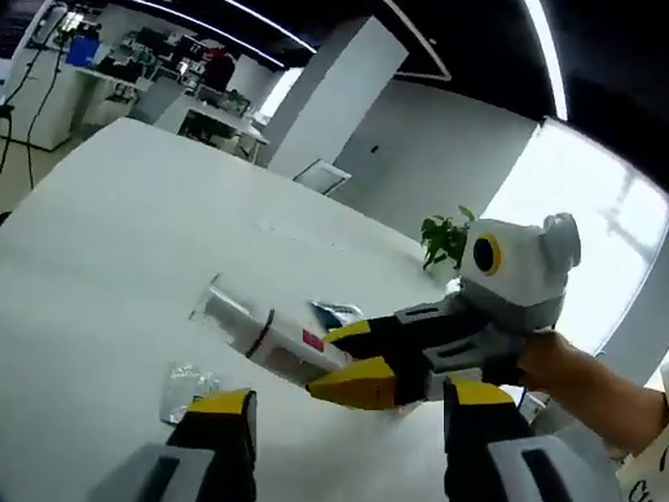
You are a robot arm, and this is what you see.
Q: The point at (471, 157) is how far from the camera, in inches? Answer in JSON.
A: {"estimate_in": 100.8}
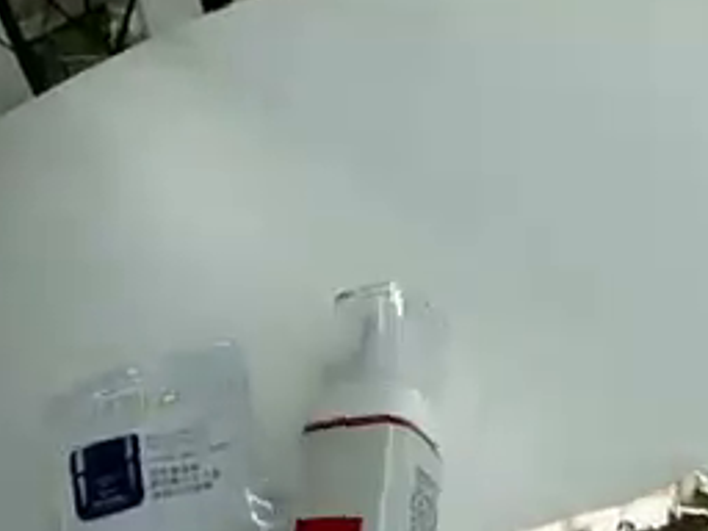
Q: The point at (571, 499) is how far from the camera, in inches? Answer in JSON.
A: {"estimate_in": 5.2}
